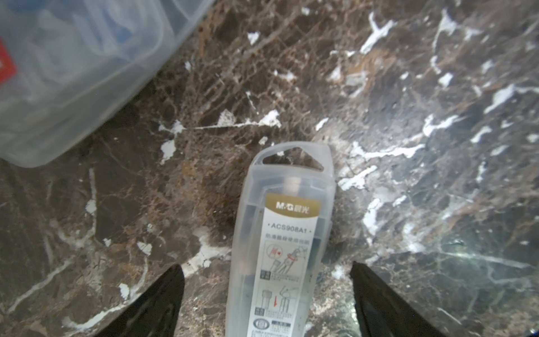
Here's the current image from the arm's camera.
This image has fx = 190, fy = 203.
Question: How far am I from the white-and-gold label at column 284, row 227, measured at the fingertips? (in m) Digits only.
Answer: 0.027

